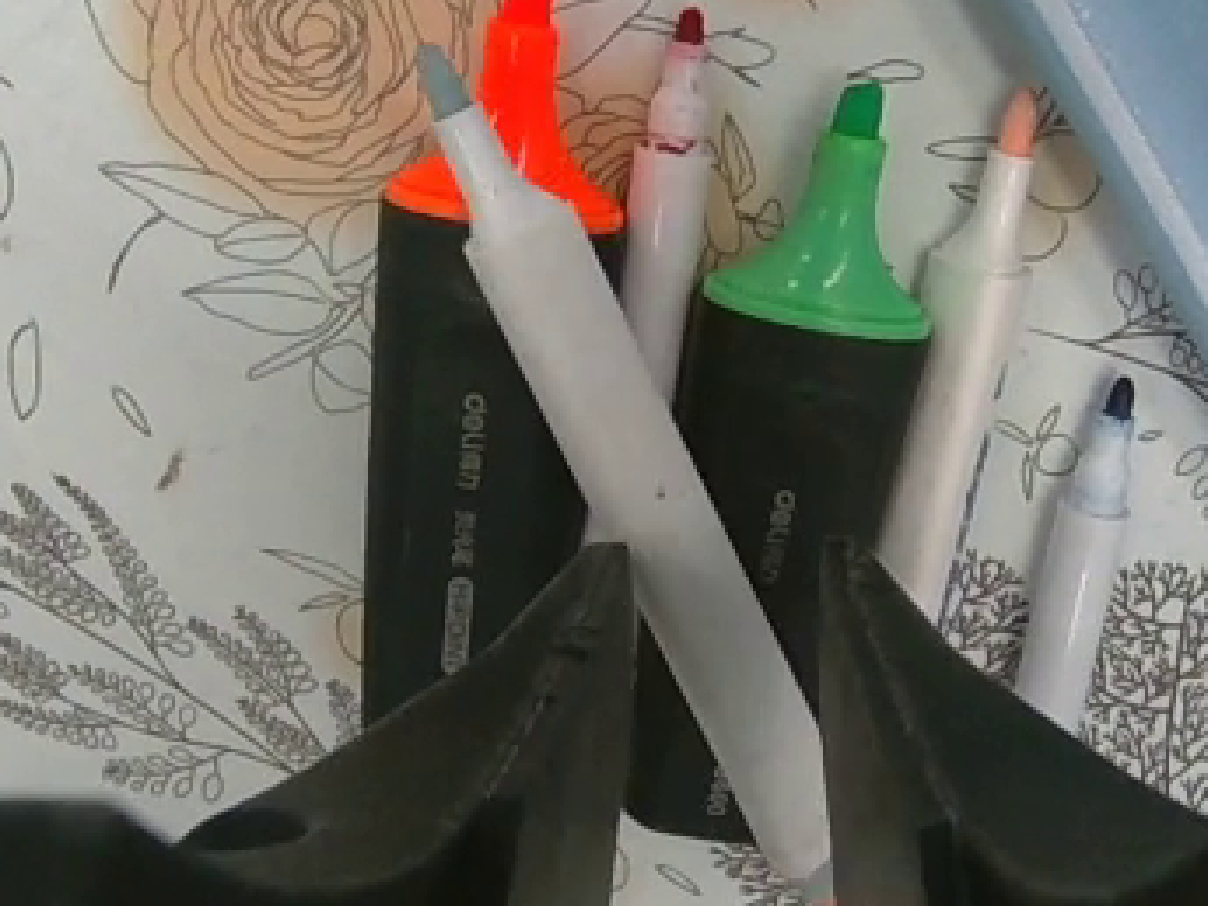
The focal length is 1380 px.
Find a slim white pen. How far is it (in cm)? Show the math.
Pixel: (530, 250)
Opposite edges: (586, 492), (683, 444)
Apparent size = √((683 − 586)² + (492 − 444)²) = 108 px
Physical size ≈ 1.2 cm
Distance from the camera = focal length × physical size ÷ apparent size = 1380 × 1.2 ÷ 108 = 15.3 cm
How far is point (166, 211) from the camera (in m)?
0.165
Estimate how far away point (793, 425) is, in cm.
15.9
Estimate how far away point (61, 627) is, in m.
0.182
